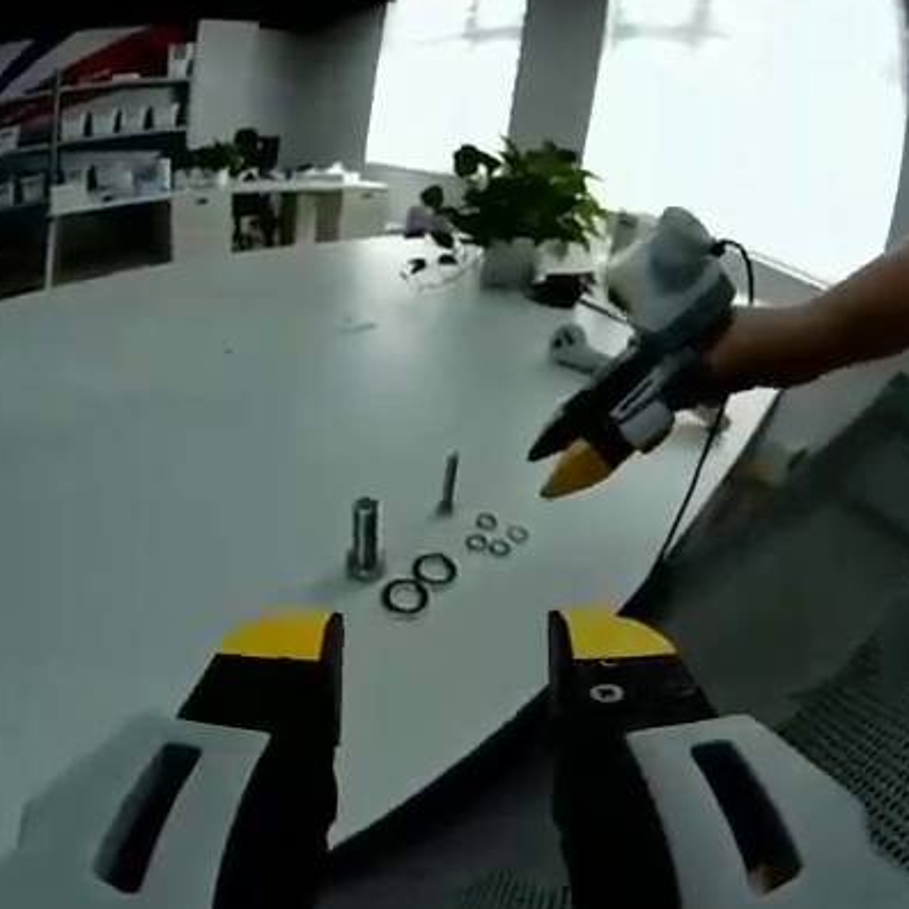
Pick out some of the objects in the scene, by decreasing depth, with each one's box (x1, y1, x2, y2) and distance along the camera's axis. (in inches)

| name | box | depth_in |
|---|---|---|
| white cabinet | [337, 188, 388, 239] | 138.2 |
| green potted plant | [191, 140, 239, 186] | 117.9 |
| white cabinet | [170, 188, 232, 264] | 108.0 |
| green potted plant | [429, 140, 604, 287] | 40.5 |

